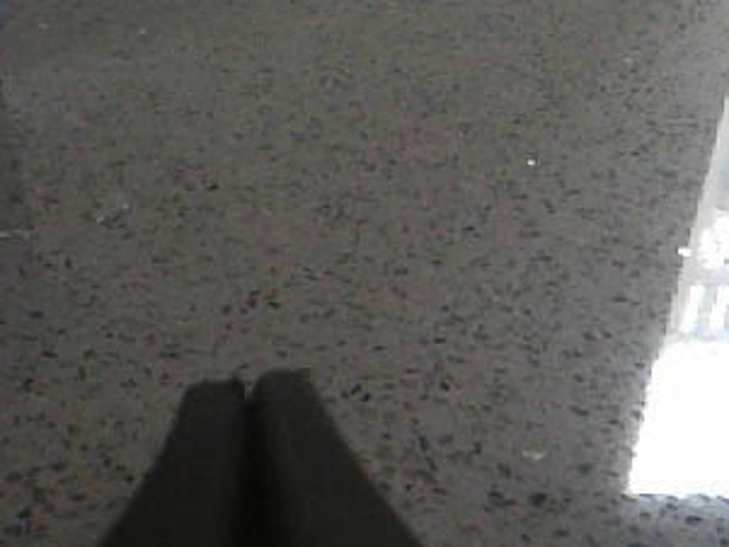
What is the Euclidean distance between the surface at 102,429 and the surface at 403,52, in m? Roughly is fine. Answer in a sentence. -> The surface at 102,429 and the surface at 403,52 sit about 0.18 m from each other.
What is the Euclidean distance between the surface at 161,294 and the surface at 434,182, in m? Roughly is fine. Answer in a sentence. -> The surface at 161,294 and the surface at 434,182 sit about 0.08 m from each other.
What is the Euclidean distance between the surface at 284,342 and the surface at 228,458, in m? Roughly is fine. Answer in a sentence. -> The surface at 284,342 and the surface at 228,458 sit about 0.14 m from each other.
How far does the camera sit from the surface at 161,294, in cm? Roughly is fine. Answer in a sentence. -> The surface at 161,294 sits 24 cm from the camera.
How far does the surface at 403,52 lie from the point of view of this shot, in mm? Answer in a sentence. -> The surface at 403,52 has a depth from the camera of 356 mm.
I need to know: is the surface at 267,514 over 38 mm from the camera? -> yes
